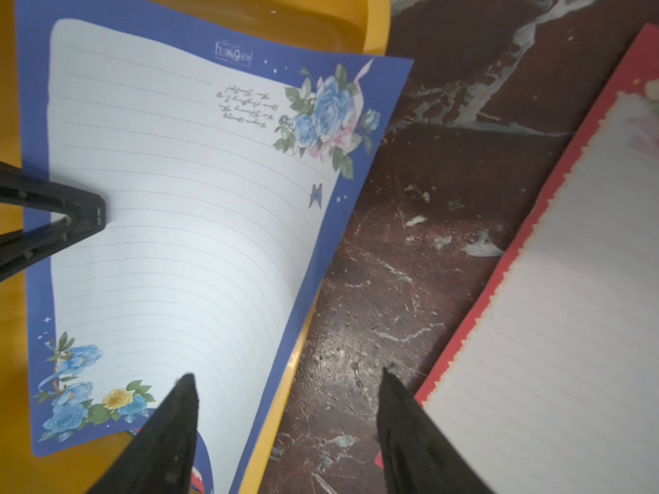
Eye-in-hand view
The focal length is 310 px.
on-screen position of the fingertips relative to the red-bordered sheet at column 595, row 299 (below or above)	below
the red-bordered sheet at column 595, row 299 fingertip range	165 millimetres
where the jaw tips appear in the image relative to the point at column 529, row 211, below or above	below
